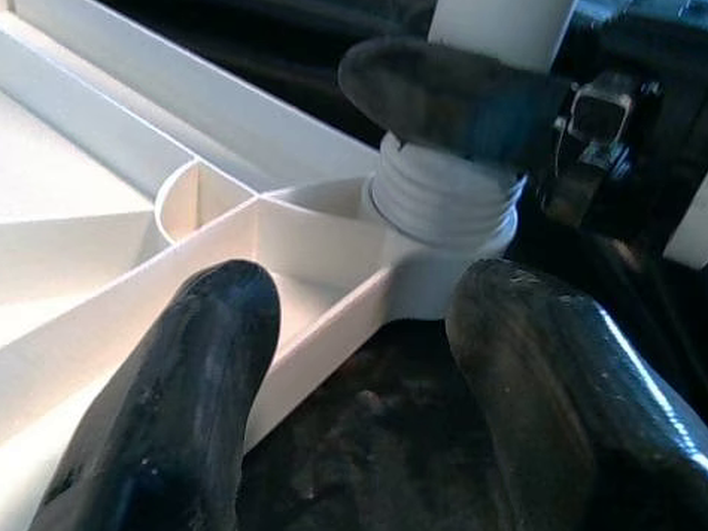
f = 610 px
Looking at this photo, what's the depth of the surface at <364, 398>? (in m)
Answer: 0.185 metres
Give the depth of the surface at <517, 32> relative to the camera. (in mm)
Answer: 151 millimetres
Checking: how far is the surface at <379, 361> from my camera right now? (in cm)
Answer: 19.4 centimetres
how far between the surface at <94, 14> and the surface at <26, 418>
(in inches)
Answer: 8.0 inches
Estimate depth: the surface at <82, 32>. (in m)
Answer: 0.281 metres
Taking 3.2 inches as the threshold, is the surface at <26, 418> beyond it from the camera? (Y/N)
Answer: Y
